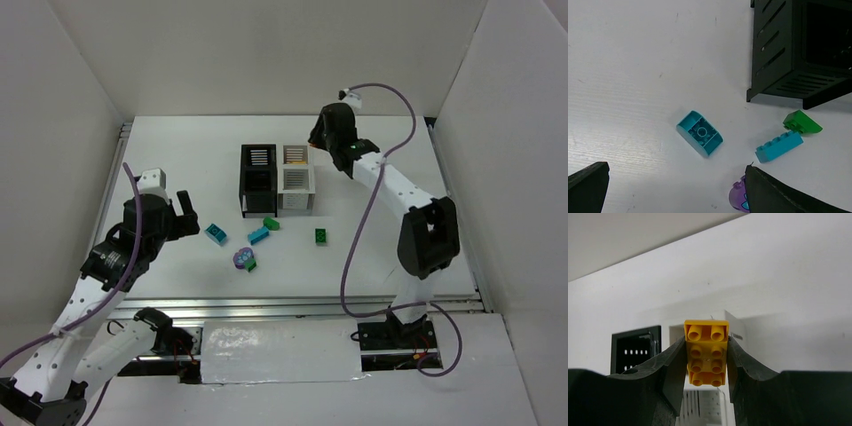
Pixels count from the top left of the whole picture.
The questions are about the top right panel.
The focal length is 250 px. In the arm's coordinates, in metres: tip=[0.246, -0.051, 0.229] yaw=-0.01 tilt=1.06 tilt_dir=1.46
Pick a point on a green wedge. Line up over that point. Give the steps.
Green wedge: pixel (802, 122)
Going straight down, the gripper lands at: (655, 178)
Offset right in the image ≈ 0.217 m
Offset up in the image ≈ 0.085 m
Image right, in the arm's axes = (cos(yaw), sin(yaw)) = (cos(-0.01), sin(-0.01)) = (1.000, -0.010)
Image up, in the arm's axes = (-sin(yaw), cos(yaw)) = (0.010, 1.000)
Move = offset right × image right + offset up × image up = 0.217 × (1.000, -0.010) + 0.085 × (0.010, 1.000) = (0.218, 0.083) m
Goal = tip + move = (0.246, -0.051) + (0.218, 0.083) = (0.464, 0.032) m
Distance to move = √(0.218² + 0.083²) = 0.233 m
Lined up already (within 0.02 m)? 0.233 ≥ 0.02, so no
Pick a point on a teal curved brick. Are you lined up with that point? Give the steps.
Teal curved brick: pixel (700, 133)
Going straight down, the gripper lands at: (655, 178)
Offset right in the image ≈ 0.059 m
Offset up in the image ≈ 0.064 m
Image right, in the arm's axes = (cos(yaw), sin(yaw)) = (cos(-0.01), sin(-0.01)) = (1.000, -0.010)
Image up, in the arm's axes = (-sin(yaw), cos(yaw)) = (0.010, 1.000)
Move = offset right × image right + offset up × image up = 0.059 × (1.000, -0.010) + 0.064 × (0.010, 1.000) = (0.060, 0.063) m
Goal = tip + move = (0.246, -0.051) + (0.060, 0.063) = (0.306, 0.012) m
Distance to move = √(0.060² + 0.063²) = 0.087 m
Lined up (within 0.02 m)? 0.087 ≥ 0.02, so no
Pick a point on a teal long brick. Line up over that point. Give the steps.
Teal long brick: pixel (779, 146)
Going straight down, the gripper lands at: (655, 178)
Offset right in the image ≈ 0.177 m
Offset up in the image ≈ 0.048 m
Image right, in the arm's axes = (cos(yaw), sin(yaw)) = (cos(-0.01), sin(-0.01)) = (1.000, -0.010)
Image up, in the arm's axes = (-sin(yaw), cos(yaw)) = (0.010, 1.000)
Move = offset right × image right + offset up × image up = 0.177 × (1.000, -0.010) + 0.048 × (0.010, 1.000) = (0.177, 0.046) m
Goal = tip + move = (0.246, -0.051) + (0.177, 0.046) = (0.423, -0.005) m
Distance to move = √(0.177² + 0.046²) = 0.183 m
Lined up already (within 0.02 m)? 0.183 ≥ 0.02, so no
